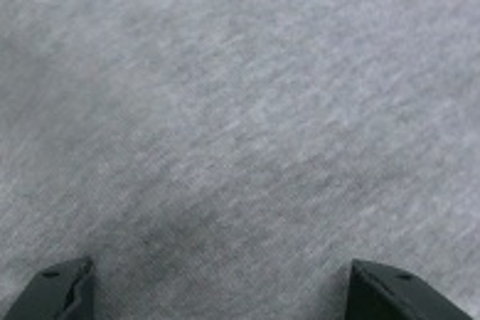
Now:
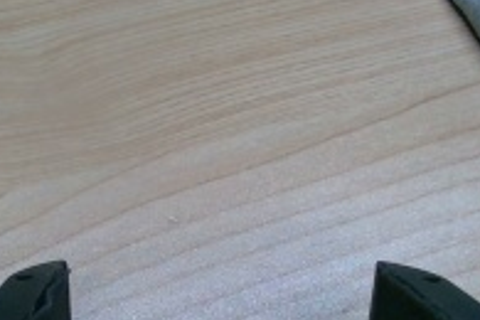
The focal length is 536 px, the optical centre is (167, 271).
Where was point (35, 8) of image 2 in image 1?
out of view
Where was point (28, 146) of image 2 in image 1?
out of view
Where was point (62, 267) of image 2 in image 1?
on the gripper
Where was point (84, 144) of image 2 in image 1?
out of view
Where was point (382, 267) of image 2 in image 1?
on the gripper
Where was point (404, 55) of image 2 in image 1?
out of view
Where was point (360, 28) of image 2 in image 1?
out of view
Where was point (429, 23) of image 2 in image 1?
out of view
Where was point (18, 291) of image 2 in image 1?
on the gripper
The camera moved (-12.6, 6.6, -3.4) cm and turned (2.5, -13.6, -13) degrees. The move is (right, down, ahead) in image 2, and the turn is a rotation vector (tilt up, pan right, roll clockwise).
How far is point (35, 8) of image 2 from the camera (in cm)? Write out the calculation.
In image 1: out of view, so can't triangulate
Estimated depth ~ 16.8 cm
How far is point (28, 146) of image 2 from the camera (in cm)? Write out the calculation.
In image 1: out of view, so can't triangulate
Estimated depth ~ 13.9 cm
